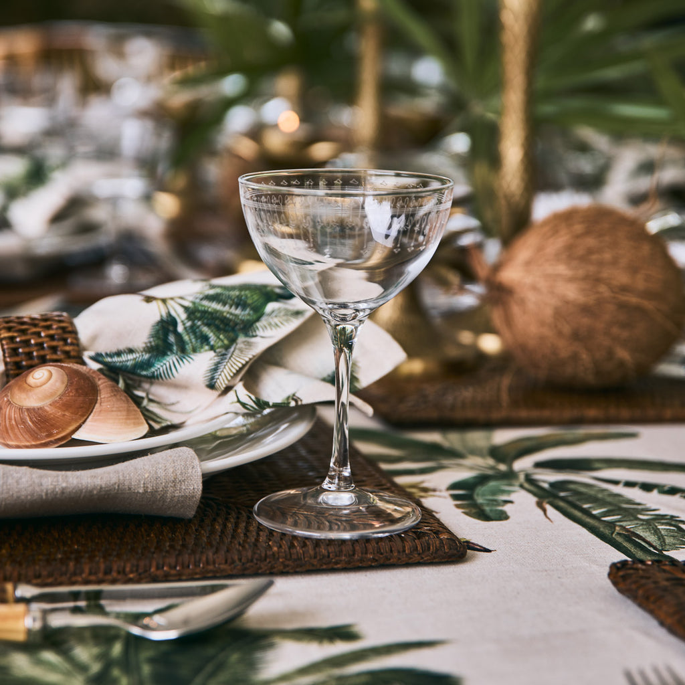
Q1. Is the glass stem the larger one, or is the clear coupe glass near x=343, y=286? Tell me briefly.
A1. It'd be the clear coupe glass.

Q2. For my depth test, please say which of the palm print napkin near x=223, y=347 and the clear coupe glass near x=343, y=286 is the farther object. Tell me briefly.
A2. I'd go with the palm print napkin.

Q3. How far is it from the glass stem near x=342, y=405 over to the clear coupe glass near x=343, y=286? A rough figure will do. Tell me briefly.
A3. 6 cm or so.

